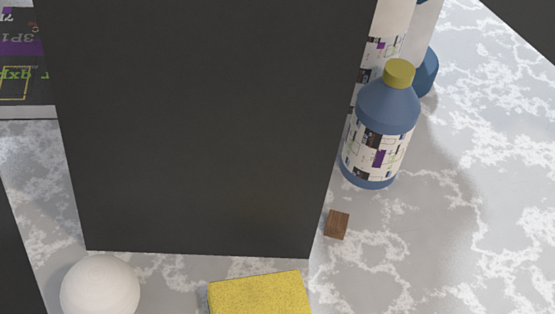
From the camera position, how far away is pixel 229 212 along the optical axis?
573mm

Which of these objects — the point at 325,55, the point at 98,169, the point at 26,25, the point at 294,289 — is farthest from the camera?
the point at 26,25

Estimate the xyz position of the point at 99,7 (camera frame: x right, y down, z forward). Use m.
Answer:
(-0.113, -0.095, 0.405)

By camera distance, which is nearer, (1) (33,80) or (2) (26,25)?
(1) (33,80)

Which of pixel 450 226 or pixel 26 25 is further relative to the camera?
pixel 26 25

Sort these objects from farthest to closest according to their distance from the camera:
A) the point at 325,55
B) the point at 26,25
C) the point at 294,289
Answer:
1. the point at 26,25
2. the point at 294,289
3. the point at 325,55

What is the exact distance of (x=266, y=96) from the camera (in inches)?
18.37

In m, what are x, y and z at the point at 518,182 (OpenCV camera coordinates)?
(0.276, 0.029, 0.734)

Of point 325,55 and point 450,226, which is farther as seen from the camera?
point 450,226

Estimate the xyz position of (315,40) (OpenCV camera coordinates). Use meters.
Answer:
(0.026, -0.078, 0.429)

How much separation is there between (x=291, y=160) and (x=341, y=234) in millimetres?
157

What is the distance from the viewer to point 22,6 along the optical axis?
847 mm

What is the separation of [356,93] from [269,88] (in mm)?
254

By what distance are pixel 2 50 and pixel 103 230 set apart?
0.301 meters

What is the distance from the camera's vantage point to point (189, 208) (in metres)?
0.567

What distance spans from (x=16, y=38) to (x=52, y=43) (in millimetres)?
385

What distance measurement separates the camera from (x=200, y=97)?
46.6 centimetres

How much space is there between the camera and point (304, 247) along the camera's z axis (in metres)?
0.619

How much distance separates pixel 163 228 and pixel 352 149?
0.216 m

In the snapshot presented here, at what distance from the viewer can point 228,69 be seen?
44.6cm

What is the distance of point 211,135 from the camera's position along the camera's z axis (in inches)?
19.54

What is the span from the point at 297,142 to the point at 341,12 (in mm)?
127

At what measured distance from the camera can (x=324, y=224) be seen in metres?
0.666
